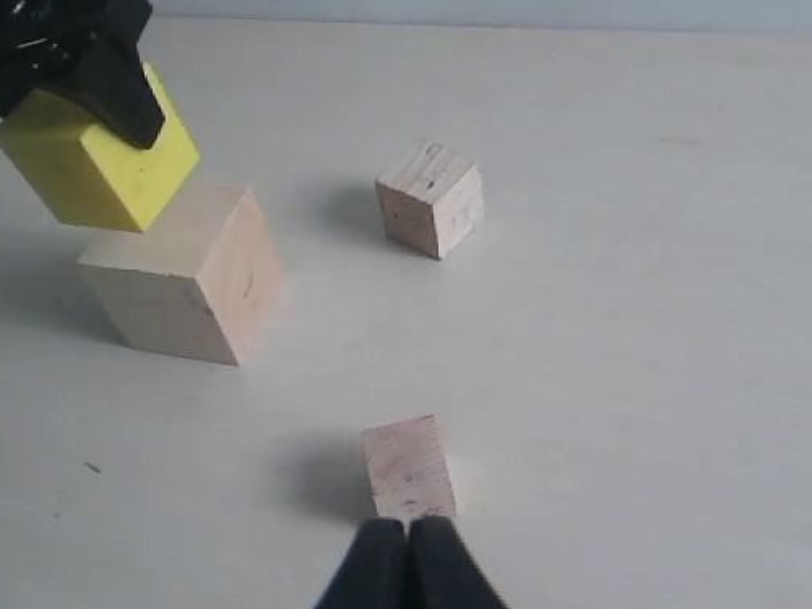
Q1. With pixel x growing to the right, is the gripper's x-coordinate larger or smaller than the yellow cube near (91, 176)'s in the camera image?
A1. larger

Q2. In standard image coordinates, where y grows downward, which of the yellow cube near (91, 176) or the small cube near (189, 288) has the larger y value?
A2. the small cube

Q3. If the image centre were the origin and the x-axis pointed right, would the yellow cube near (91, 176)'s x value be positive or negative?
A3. negative

